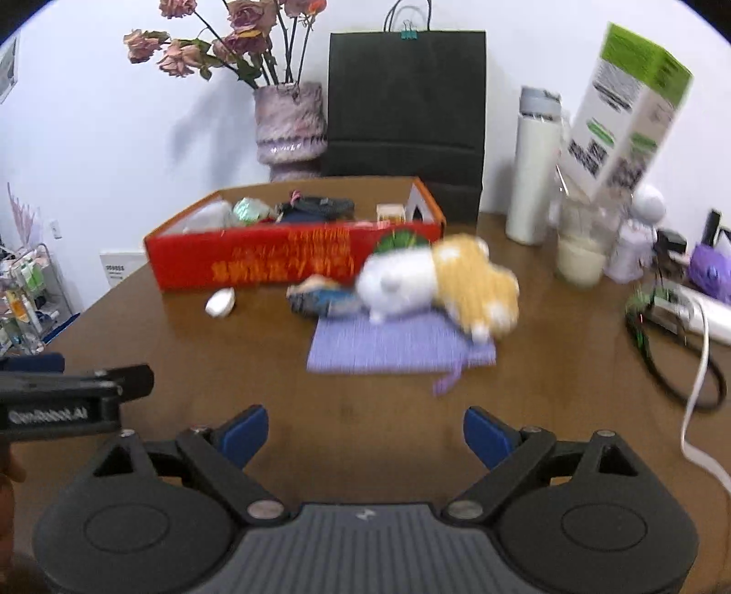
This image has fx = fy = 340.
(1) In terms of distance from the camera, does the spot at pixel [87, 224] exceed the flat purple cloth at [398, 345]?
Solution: yes
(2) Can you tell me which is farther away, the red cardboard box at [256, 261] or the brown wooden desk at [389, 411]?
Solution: the red cardboard box
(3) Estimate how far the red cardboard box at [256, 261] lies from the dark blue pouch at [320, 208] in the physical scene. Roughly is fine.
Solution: 6in
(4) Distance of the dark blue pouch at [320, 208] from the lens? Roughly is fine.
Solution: 17in
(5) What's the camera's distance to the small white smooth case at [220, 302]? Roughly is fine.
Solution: 12in
